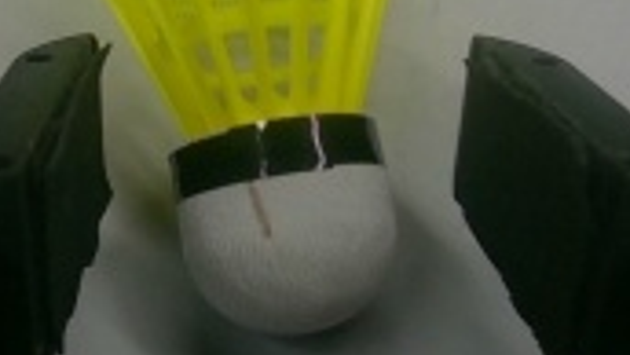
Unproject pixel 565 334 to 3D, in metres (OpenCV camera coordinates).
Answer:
(0.023, 0.014, 0.080)

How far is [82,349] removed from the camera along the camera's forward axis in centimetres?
10.5

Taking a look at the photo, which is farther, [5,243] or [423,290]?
[423,290]

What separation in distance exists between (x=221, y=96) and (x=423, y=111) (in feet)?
0.14

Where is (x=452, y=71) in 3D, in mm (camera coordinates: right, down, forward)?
(22, -17, 130)

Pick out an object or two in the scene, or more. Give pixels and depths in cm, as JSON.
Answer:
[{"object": "cork", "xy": [287, 243], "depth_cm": 9.1}]

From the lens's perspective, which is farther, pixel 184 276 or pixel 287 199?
pixel 184 276

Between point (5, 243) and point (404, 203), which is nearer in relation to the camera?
point (5, 243)

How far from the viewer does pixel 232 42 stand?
9.1 cm

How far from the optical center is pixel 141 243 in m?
0.11

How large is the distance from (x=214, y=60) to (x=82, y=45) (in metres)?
0.02

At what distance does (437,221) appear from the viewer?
11.9cm

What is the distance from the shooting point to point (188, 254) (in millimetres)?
96

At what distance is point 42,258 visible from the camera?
7.0cm

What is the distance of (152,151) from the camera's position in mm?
117

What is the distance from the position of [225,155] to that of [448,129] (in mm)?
46

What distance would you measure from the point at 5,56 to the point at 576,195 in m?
0.09

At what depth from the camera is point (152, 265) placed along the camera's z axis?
0.363 feet
